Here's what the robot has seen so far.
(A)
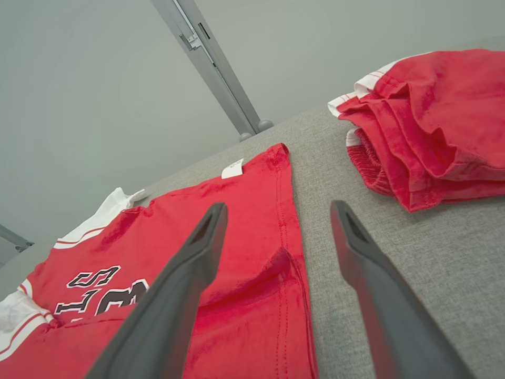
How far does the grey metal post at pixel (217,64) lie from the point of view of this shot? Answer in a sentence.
Looking through the camera, the grey metal post at pixel (217,64) is about 59.2 centimetres away.
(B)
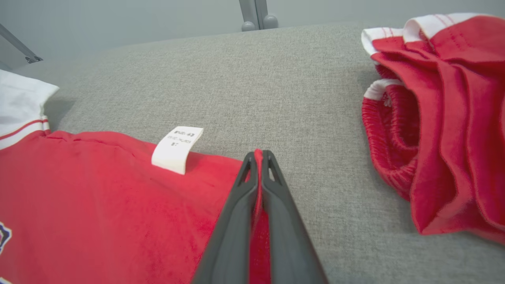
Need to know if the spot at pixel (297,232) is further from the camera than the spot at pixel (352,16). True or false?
false
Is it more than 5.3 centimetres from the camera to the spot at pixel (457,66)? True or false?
true
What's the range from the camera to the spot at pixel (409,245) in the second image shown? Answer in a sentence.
The camera is separated from the spot at pixel (409,245) in the second image shown by 10.0 centimetres.
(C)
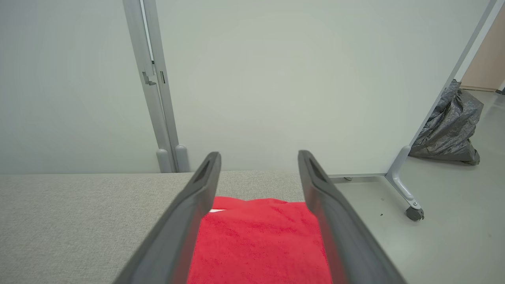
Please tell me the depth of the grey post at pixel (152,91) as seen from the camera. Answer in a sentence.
The estimated depth of the grey post at pixel (152,91) from the camera is 56.6 centimetres.
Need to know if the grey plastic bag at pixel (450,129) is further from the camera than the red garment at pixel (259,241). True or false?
true
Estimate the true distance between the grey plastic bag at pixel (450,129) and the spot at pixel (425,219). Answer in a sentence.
The real-world distance between the grey plastic bag at pixel (450,129) and the spot at pixel (425,219) is approximately 60.0 centimetres.
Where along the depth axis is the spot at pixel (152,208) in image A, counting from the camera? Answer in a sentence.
From where the picture was taken, the spot at pixel (152,208) in image A is about 34.2 centimetres away.
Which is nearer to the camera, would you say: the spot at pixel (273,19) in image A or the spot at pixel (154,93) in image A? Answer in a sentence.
Of the spot at pixel (273,19) in image A and the spot at pixel (154,93) in image A, the shallower in depth is the spot at pixel (273,19) in image A.
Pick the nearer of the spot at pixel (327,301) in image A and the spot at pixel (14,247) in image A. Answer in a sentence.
For the spot at pixel (327,301) in image A versus the spot at pixel (14,247) in image A, closer to the camera is the spot at pixel (327,301) in image A.
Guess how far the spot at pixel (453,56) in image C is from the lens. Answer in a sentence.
The distance between the lens and the spot at pixel (453,56) in image C is 60.3 centimetres.
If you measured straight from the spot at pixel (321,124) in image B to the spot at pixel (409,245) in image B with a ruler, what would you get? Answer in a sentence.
The straight-line distance between the spot at pixel (321,124) in image B and the spot at pixel (409,245) in image B is 8.9 centimetres.
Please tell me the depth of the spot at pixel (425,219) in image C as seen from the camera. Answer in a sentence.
The spot at pixel (425,219) in image C appears at a camera distance of 78.8 centimetres.
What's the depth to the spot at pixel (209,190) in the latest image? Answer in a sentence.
The range from the camera to the spot at pixel (209,190) in the latest image is 8.5 centimetres.
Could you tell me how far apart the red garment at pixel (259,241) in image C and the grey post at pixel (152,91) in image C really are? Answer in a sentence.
The real-world distance between the red garment at pixel (259,241) in image C and the grey post at pixel (152,91) in image C is approximately 52.4 centimetres.
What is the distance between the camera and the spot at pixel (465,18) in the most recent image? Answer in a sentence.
The z-distance from the camera to the spot at pixel (465,18) in the most recent image is 54.2 centimetres.
